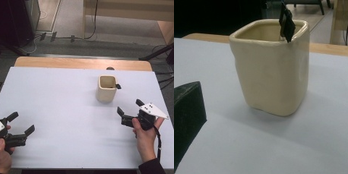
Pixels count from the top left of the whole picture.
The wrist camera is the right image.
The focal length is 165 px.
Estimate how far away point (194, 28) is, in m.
1.363
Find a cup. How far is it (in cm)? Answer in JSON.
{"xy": [273, 72], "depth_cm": 18.3}
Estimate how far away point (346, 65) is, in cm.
32.2
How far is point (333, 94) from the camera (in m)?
0.259
